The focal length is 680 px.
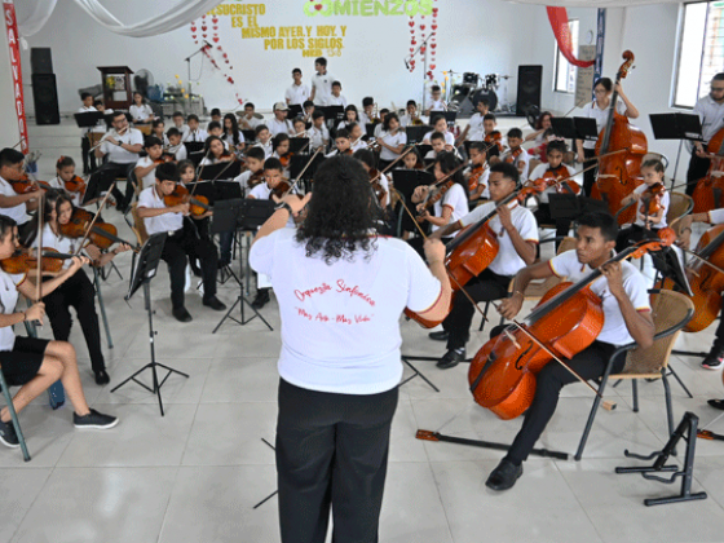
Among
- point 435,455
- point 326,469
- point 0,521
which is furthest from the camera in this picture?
point 435,455

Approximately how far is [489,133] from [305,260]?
5490 mm

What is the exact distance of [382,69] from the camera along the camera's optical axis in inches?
530

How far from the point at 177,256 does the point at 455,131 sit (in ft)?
18.4

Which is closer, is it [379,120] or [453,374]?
[453,374]

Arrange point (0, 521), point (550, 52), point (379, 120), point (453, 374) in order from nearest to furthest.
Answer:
point (0, 521)
point (453, 374)
point (379, 120)
point (550, 52)

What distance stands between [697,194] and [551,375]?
3706mm

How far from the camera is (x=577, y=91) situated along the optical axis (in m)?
11.4

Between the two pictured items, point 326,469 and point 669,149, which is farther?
point 669,149

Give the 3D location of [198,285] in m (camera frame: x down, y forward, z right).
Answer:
(0.10, 4.94, -1.20)

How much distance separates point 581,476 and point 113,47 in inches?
510

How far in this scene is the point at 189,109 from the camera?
500 inches

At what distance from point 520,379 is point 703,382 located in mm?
1484

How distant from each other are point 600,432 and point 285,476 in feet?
5.85

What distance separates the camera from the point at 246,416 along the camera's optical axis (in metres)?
3.18

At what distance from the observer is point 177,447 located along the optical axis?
2.92 meters

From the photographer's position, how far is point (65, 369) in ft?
9.79

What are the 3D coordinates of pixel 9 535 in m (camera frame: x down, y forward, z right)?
(0.95, 2.37, -1.26)

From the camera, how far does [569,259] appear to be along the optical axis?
117 inches

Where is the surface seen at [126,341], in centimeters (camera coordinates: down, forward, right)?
(42, 401, -142)

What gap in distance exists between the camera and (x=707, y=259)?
11.6 feet

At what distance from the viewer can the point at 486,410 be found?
10.8 ft

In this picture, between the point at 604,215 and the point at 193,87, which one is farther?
the point at 193,87
